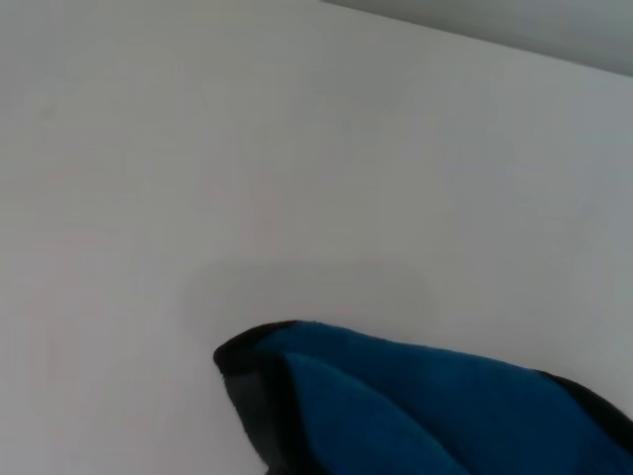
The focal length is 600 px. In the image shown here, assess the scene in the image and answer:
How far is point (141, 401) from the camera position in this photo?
0.847ft

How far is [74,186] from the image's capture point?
334mm

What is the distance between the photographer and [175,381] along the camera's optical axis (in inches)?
10.31

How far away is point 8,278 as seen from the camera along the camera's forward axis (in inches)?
11.72

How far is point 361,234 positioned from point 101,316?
0.13 meters

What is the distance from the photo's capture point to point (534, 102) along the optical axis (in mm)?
337

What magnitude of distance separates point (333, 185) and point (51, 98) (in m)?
0.19

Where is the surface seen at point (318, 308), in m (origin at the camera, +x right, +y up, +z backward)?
(-0.002, -0.033, -0.281)

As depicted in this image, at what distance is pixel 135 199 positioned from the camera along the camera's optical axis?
325 mm

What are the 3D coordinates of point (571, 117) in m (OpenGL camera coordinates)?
(0.134, 0.066, -0.328)

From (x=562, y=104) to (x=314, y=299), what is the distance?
0.18 m

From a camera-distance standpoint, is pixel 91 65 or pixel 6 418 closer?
pixel 6 418

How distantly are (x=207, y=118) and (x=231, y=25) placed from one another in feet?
0.28

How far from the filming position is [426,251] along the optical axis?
297 mm

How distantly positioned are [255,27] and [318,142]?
0.374 ft

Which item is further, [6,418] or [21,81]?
[21,81]

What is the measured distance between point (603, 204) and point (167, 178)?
0.23 m

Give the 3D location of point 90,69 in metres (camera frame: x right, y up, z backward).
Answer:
(-0.151, 0.110, -0.392)

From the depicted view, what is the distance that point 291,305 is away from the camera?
0.927 ft

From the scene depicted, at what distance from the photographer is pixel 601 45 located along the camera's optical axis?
14.12 inches

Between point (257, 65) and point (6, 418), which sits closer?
point (6, 418)
